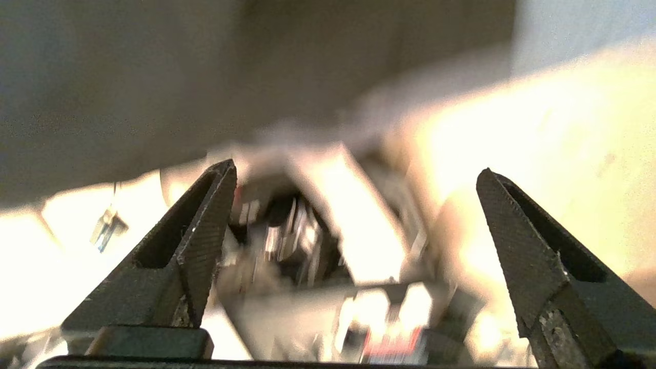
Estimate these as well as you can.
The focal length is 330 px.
<question>Based on this photo, what's the distance between pixel [132, 116] and pixel [154, 142]?
A. 0.5 inches
B. 1.0 inches</question>
<answer>B</answer>
<question>From where this photo was taken, how far away is pixel [154, 142]?
A. 16.9 inches
B. 9.6 inches</question>
<answer>B</answer>
<question>What depth does the camera see pixel [608, 28] at?
A. 13.3 inches
B. 3.0 inches
C. 6.3 inches</question>
<answer>C</answer>
